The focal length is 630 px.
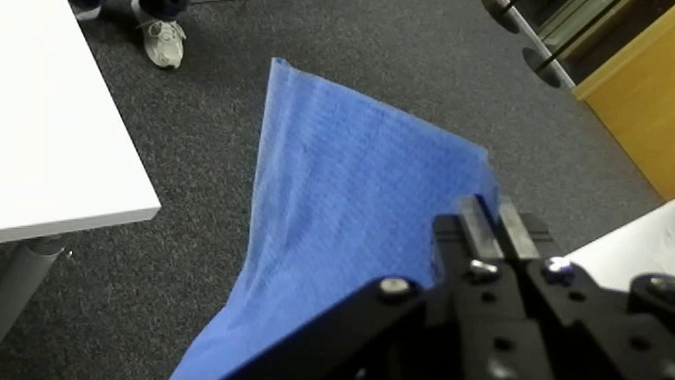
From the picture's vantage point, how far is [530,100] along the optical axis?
3649 millimetres

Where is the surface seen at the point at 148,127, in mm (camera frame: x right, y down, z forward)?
(-520, -174, 1762)

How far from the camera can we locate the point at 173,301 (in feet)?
4.90

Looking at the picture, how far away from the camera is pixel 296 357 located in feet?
0.33

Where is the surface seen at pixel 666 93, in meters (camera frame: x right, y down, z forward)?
(2.074, -0.611, 3.902)

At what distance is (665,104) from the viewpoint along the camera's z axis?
3.91 meters

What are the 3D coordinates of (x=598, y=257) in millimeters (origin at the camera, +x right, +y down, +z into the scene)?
(348, 89, 837)

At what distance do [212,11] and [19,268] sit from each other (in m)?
1.78

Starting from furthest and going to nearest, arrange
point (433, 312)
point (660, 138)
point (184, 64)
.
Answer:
point (660, 138), point (184, 64), point (433, 312)

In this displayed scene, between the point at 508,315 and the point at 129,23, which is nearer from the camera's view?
the point at 508,315

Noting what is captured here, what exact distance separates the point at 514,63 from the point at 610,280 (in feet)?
10.72

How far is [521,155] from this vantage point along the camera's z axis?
3.12 m

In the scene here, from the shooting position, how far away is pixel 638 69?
398.5cm

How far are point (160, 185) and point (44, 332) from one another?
49.6 cm

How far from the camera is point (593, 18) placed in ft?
13.55

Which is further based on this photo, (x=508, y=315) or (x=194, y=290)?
(x=194, y=290)

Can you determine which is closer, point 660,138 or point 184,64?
point 184,64

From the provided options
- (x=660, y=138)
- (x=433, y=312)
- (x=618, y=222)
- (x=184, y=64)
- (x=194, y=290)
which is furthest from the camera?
(x=660, y=138)

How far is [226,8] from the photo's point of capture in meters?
2.34

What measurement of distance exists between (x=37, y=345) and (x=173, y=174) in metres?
0.59

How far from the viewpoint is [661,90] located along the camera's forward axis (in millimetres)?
3914

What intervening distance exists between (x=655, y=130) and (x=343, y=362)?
440.0 cm

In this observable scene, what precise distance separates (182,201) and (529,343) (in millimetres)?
1644
